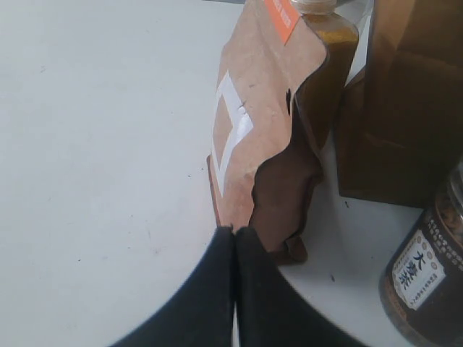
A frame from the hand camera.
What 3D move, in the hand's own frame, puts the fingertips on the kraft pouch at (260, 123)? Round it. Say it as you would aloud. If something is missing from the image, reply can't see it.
One inch to the right / one inch up / three inches forward
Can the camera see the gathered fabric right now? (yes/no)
No
